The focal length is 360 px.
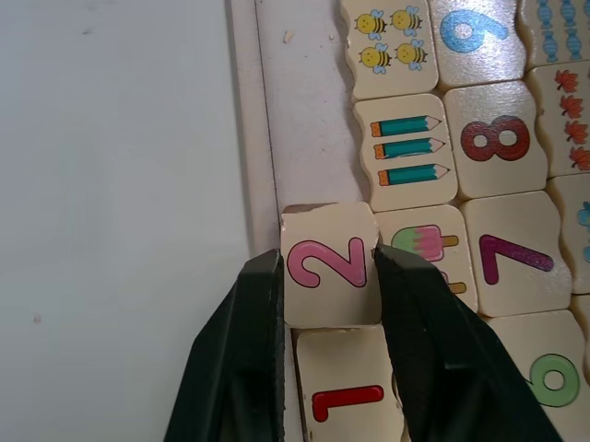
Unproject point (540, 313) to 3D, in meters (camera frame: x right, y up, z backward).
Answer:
(0.072, -0.027, -0.106)

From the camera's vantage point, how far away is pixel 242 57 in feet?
0.401

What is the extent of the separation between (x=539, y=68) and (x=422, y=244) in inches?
2.71

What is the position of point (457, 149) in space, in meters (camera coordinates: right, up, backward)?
(0.050, 0.022, -0.112)

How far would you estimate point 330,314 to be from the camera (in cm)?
9.6

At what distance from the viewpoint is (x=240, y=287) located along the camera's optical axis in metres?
0.077

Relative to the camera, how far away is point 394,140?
11.3cm

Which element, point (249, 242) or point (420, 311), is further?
point (249, 242)

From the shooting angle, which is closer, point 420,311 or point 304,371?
point 420,311

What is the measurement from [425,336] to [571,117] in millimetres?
96

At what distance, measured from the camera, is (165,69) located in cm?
12.4

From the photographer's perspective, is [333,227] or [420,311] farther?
[333,227]

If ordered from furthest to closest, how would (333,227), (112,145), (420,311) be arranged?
1. (112,145)
2. (333,227)
3. (420,311)

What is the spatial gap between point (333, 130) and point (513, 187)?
0.058 meters

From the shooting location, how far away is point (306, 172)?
0.382 ft

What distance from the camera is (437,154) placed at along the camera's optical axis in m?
0.112

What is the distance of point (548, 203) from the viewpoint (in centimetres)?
10.9

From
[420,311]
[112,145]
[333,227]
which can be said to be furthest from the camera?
[112,145]

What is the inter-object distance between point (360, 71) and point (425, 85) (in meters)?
0.021

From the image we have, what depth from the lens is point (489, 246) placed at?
0.108 meters

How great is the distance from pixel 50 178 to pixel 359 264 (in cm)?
10.5

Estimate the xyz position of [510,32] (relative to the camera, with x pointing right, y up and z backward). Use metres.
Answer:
(0.069, 0.061, -0.116)

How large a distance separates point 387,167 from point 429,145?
1.5 centimetres
